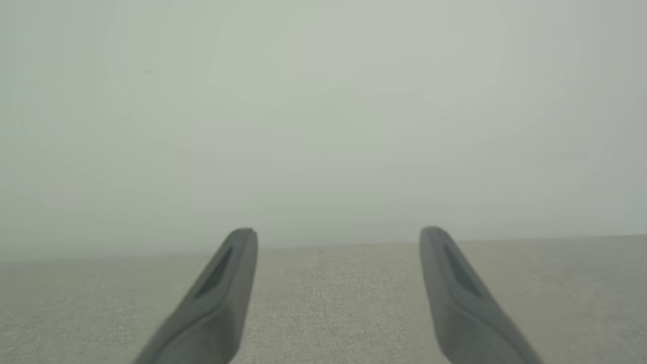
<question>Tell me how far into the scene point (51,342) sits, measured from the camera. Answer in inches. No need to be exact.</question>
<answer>12</answer>
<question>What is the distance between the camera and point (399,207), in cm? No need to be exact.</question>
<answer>64</answer>
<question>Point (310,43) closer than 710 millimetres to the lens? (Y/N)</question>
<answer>Y</answer>
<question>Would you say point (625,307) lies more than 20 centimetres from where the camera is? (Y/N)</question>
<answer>Y</answer>
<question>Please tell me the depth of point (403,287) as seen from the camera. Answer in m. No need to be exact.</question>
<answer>0.38</answer>
